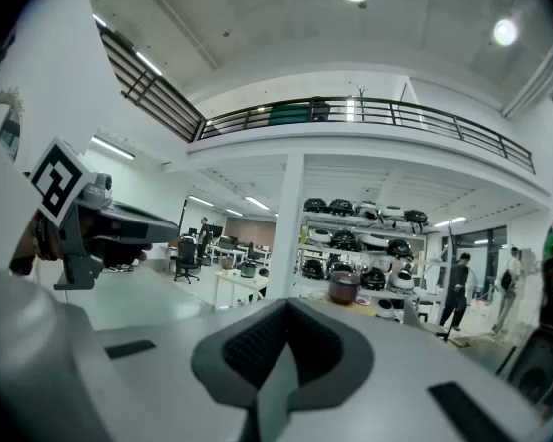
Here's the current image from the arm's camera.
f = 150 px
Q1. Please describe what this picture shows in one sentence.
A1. The picture shows a wide-angle view of a bright, white-walled indoor workspace with a railed upper level, shelves of black and white objects, desks, an office chair and several people standing in the background, with dark gripper parts in the foreground.

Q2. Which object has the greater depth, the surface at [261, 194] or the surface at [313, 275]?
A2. the surface at [261, 194]

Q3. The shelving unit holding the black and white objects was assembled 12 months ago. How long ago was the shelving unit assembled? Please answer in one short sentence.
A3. The shelving unit was assembled 12 months ago.

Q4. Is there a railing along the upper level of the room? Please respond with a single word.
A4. Yes

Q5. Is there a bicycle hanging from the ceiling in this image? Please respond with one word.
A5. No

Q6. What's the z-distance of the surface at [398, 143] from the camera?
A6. approximately 1.46 m

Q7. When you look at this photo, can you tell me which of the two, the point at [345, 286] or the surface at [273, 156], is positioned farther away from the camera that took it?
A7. the surface at [273, 156]

